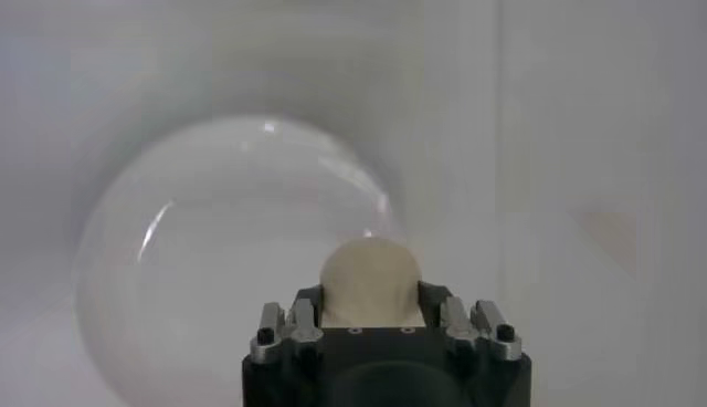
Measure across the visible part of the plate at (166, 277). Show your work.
Real size ≈ 30.2 cm
Opposite edges: (100, 371), (325, 132)
Size in the image = √((325 - 100)² + (371 - 132)²) = 328 px
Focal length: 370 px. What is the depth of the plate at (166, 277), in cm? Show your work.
Distance from the camera = focal length × real size / size in the image = 370 × 30.2 / 328 = 34.1 cm
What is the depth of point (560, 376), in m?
0.540
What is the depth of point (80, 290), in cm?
31.1
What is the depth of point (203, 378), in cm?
35.8
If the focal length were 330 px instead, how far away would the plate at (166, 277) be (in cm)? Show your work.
Distance from the camera = focal length × real size / size in the image = 330 × 30.2 / 328 = 30.4 cm
